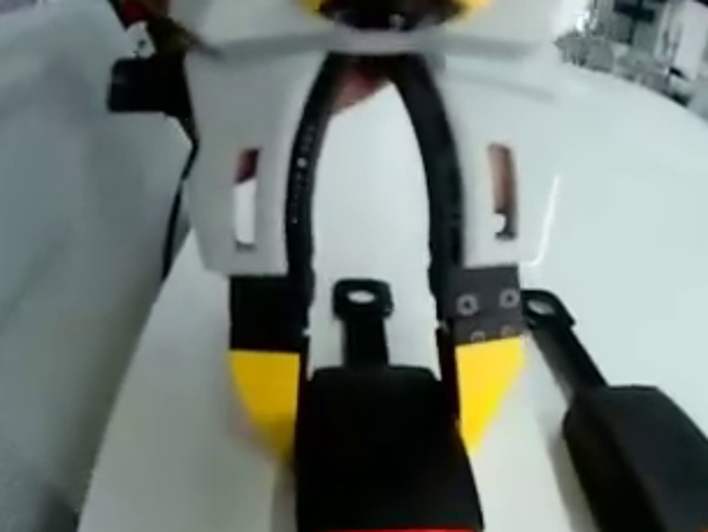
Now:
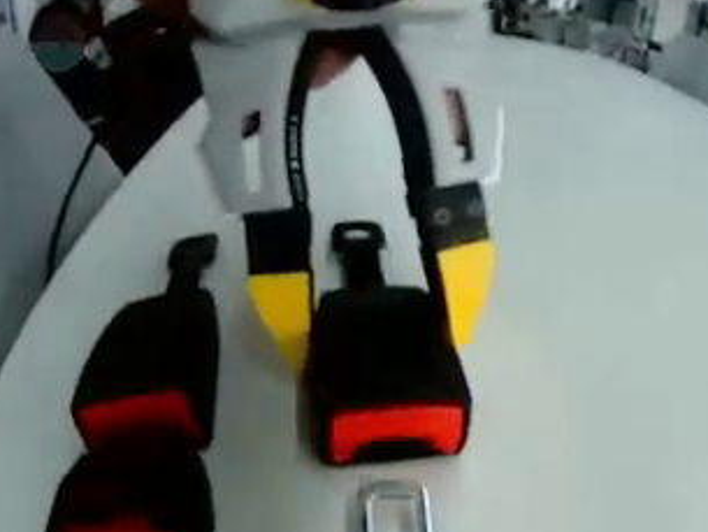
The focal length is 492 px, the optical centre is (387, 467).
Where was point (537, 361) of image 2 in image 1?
out of view
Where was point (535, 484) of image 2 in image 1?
out of view
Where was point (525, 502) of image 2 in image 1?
out of view
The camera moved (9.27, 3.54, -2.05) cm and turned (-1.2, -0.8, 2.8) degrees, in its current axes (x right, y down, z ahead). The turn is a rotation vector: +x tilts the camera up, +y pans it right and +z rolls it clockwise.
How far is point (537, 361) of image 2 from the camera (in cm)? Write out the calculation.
In image 1: out of view, so can't triangulate
Estimated depth: about 20.5 cm
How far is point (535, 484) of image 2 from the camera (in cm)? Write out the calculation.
In image 1: out of view, so can't triangulate
Estimated depth: about 17.0 cm
